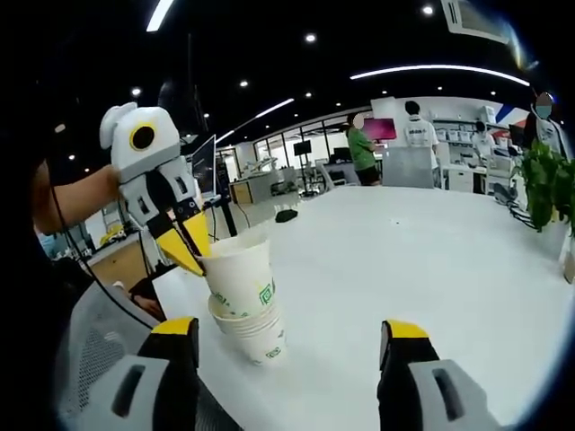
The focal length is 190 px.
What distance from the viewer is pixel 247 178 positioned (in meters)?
5.04

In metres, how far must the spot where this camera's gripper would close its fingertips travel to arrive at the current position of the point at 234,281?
0.06

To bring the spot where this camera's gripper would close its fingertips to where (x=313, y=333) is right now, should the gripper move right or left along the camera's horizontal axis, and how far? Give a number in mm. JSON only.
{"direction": "right", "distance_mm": 23}

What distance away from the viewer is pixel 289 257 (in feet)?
1.52

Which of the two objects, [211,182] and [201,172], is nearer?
[211,182]

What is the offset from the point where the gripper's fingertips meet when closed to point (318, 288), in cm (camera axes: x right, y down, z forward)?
(4.2, 4.7, 20.3)

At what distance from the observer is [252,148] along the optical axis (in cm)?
560.5

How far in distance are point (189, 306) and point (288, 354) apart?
24.4cm

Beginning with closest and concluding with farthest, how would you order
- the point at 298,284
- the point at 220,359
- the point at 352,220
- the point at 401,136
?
the point at 220,359, the point at 298,284, the point at 352,220, the point at 401,136

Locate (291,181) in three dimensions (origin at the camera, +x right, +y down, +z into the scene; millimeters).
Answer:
(77, -1483, 5441)

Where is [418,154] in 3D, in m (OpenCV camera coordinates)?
(1.053, -0.631, 1.183)

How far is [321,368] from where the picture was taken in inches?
7.17

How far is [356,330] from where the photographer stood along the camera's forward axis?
22.5 centimetres

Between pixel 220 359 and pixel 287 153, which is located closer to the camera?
pixel 220 359

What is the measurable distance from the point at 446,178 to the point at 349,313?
9.012 feet

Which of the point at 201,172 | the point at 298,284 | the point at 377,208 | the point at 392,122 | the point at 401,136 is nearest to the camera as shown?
the point at 298,284

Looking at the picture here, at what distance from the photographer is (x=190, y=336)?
3.01 inches

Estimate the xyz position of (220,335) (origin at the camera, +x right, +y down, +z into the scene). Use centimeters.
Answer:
(-11.0, 16.6, 25.8)

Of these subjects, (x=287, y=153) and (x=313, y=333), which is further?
(x=287, y=153)

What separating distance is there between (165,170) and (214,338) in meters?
0.25

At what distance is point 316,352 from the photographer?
0.678ft

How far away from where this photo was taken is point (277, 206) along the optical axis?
14.923 ft

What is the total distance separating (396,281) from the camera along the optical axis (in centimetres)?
29.3

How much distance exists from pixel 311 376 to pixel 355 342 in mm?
73

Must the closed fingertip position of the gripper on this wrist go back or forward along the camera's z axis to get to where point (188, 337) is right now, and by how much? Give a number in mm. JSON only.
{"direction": "back", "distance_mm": 53}

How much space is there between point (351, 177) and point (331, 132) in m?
2.19

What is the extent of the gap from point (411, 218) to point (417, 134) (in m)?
1.99
